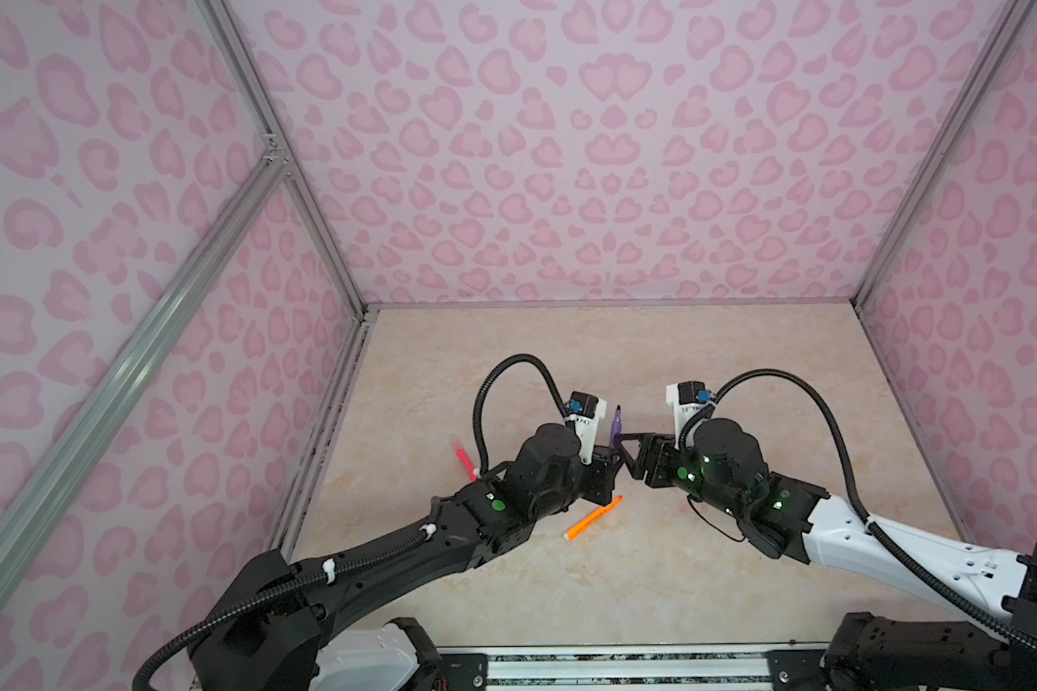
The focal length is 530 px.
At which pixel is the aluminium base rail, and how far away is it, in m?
(521, 682), 0.761 m
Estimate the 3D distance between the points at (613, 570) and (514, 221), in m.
0.696
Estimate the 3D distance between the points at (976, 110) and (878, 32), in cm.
22.3
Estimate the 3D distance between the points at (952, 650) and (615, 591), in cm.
44.9
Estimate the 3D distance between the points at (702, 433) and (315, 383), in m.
0.858
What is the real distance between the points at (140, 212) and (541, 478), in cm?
62.0
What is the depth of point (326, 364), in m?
1.153
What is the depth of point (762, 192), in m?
1.053
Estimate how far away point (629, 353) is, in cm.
114.5
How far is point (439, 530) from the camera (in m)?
0.538
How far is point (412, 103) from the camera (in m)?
0.912
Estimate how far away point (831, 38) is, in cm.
84.4
